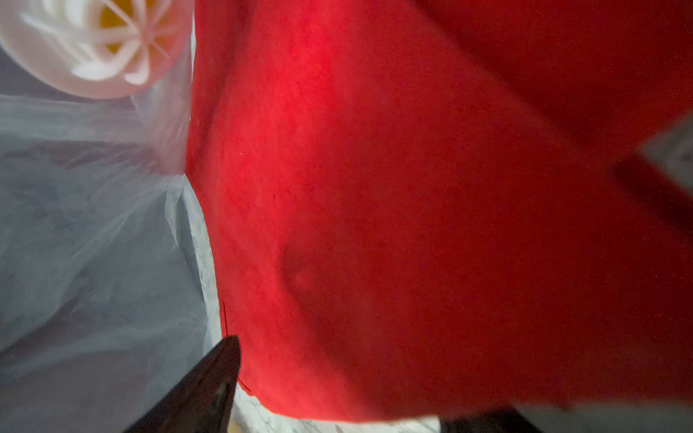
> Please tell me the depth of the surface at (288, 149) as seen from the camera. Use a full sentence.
The surface at (288, 149) lies at roughly 4.3 inches from the camera.
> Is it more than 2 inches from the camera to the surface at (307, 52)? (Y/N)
Y
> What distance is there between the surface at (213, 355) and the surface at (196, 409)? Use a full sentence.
Taking depth into account, the surface at (213, 355) and the surface at (196, 409) are 0.6 inches apart.
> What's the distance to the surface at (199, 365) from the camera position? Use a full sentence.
The surface at (199, 365) appears at a camera distance of 3.0 inches.
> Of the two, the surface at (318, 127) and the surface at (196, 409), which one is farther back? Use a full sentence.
Seen from the camera, of the surface at (318, 127) and the surface at (196, 409) the further one is the surface at (318, 127).
